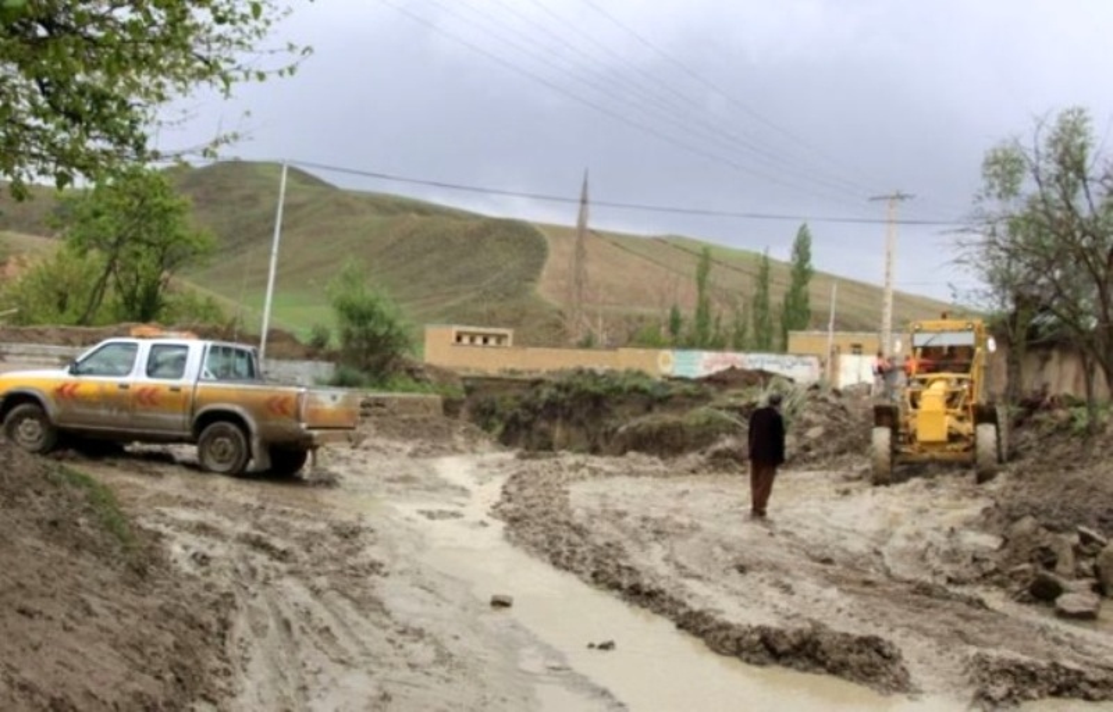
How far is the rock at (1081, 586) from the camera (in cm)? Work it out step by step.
Edges: (1061, 584), (1096, 584)
True size ≈ 38.2 cm
Size in pixels = 1096 − 1061 = 35 px
Focal length ≈ 1230 px
Depth = focal length × true size / size in pixels = 1230 × 38.2 / 35 = 1342.5 cm
